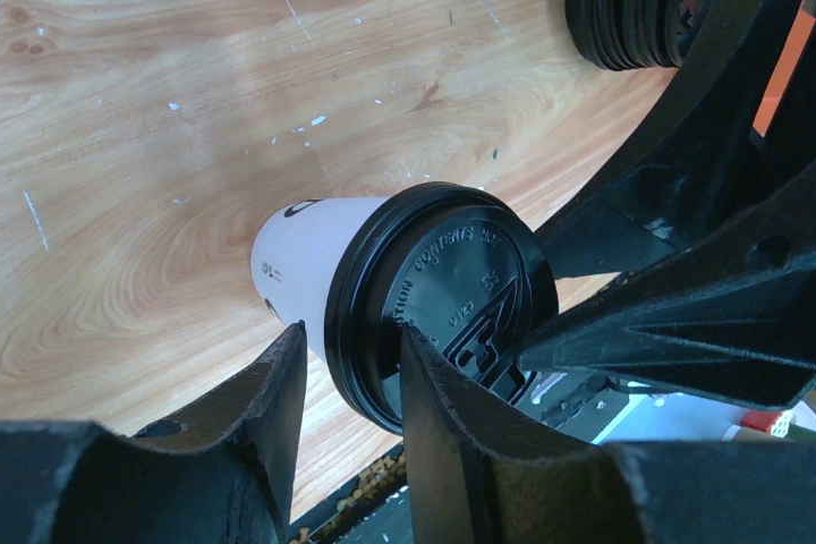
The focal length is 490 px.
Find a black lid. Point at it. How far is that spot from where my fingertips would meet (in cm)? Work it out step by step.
Where the fingertips would meet: at (352, 334), depth ≈ 14.9 cm
Black lid: at (442, 271), depth ≈ 15.1 cm
Forward = object depth - fingertip depth = 15.1 - 14.9 = 0.2 cm
Right of the fingertips ≈ 2.8 cm
Down from the fingertips ≈ -1.9 cm
Total distance = √(forward² + right² + down²) = √(0.2² + 2.8² + (-1.9)²) = 3.4 cm
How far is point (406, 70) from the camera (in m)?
0.27
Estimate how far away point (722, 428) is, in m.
0.65
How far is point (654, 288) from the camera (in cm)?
13.6
